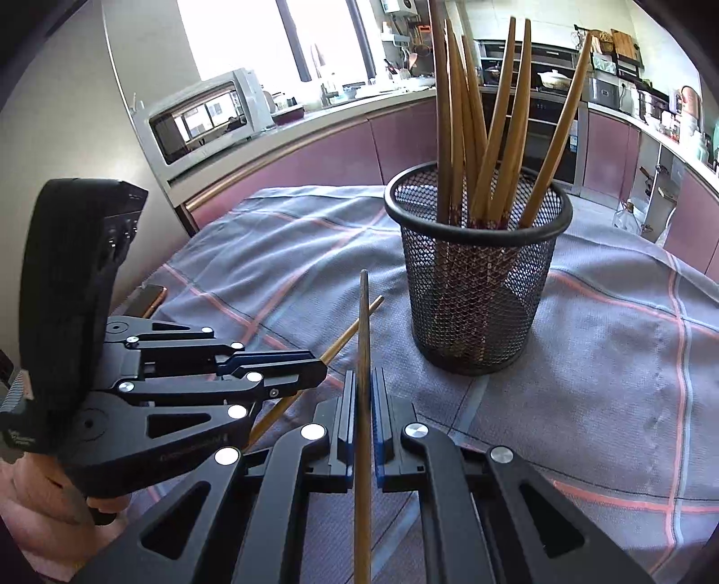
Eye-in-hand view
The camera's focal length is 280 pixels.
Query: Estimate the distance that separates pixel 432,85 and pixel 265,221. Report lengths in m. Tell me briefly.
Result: ~1.789 meters
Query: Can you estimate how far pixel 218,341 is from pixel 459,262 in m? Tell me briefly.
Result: Straight line: 0.136 meters.
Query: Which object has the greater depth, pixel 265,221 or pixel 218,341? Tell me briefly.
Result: Pixel 265,221 is further.
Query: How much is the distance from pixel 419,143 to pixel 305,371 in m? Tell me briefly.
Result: Roughly 1.409 meters.
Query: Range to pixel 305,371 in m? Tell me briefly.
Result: 0.151 meters from the camera.
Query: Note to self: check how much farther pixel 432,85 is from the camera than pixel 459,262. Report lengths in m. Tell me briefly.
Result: Estimated 1.224 meters.
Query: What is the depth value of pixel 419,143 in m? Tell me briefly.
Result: About 1.193 meters from the camera.
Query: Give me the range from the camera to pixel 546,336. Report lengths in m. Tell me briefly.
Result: I'd say 0.155 meters.
